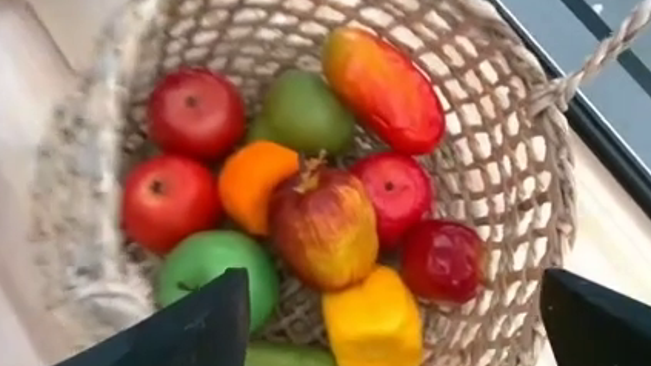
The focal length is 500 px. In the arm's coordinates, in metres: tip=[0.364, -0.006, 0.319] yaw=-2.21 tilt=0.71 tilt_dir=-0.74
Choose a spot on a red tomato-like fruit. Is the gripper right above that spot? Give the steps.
Red tomato-like fruit: pixel (194, 105)
Spot straight below the gripper: (344, 350)
Gap right in the picture ≈ -0.118 m
Gap up in the picture ≈ 0.177 m
Picture right, in the arm's axes = (cos(yaw), sin(yaw)) = (cos(-2.21), sin(-2.21)) = (-0.597, -0.803)
Picture up, in the arm's axes = (-sin(yaw), cos(yaw)) = (0.803, -0.597)
Move = gap right × picture right + gap up × picture up = -0.118 × (-0.597, -0.803) + 0.177 × (0.803, -0.597) = (0.213, -0.011) m
Goal = tip + move = (0.364, -0.006) + (0.213, -0.011) = (0.577, -0.017) m
Distance to move = √(0.213² + (-0.011)²) = 0.213 m
Lined up (within 0.02 m)? 0.213 ≥ 0.02, so no
